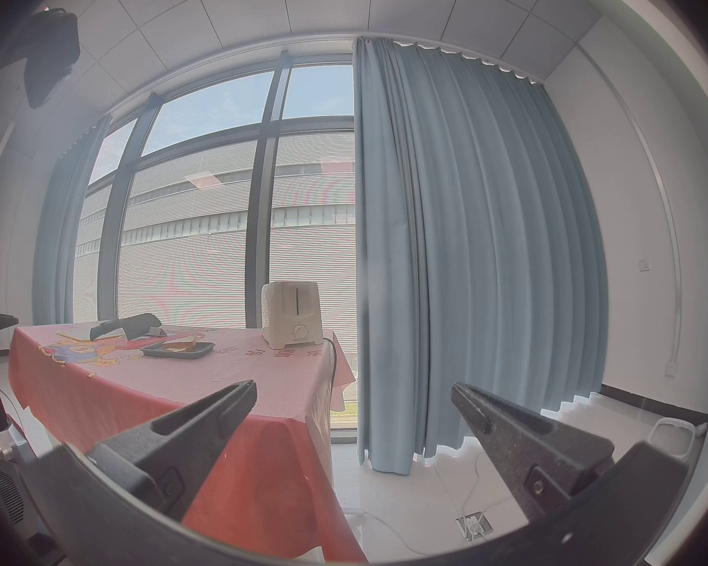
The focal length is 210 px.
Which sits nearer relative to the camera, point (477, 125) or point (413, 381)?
point (413, 381)

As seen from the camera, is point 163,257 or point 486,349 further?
point 163,257

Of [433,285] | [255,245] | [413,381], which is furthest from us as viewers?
[255,245]

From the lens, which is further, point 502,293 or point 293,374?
point 502,293

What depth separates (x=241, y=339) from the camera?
22.18 inches

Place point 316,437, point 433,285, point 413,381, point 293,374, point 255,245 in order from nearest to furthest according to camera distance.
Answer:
point 316,437 → point 293,374 → point 413,381 → point 433,285 → point 255,245

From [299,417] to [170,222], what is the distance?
1613 mm

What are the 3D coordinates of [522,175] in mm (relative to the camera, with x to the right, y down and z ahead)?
(1047, -675, 998)

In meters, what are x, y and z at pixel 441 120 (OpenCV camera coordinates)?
(0.519, -0.971, 1.004)

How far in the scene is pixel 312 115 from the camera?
1170mm

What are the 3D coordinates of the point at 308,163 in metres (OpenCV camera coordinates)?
(-0.273, -0.721, 1.146)

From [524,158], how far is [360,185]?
113.0 centimetres

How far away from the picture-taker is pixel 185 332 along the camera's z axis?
2.017 ft

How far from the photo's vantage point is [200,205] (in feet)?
3.700

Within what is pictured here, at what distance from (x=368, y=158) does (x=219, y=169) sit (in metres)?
0.989

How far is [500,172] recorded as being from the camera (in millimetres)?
1001

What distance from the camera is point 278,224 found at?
1.127 m

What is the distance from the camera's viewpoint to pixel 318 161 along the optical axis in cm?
114.6

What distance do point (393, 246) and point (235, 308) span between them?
92.4 centimetres

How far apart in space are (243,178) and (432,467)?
6.452 feet

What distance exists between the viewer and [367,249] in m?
0.937

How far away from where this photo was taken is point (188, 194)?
113.4 cm

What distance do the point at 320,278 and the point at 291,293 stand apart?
2.017 feet
